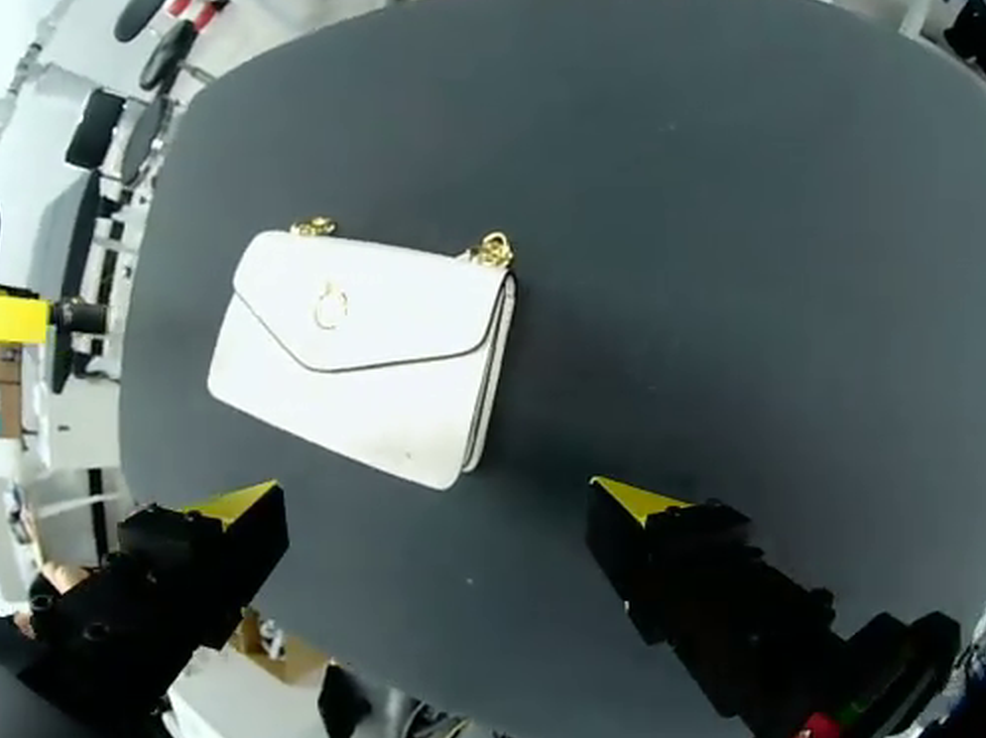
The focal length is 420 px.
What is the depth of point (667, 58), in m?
0.24
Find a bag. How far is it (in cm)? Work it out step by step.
Position in the image: (368, 350)
Edge pixels: (335, 450), (389, 247)
Span in pixels = sqrt((389 - 335)^2 + (450 - 247)^2) = 210 px
Actual span: about 13.1 cm
Distance = focal length * actual span / span in pixels = 420 * 13.1 / 210 = 26.2 cm
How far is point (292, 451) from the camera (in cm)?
35.2
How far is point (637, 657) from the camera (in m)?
0.20
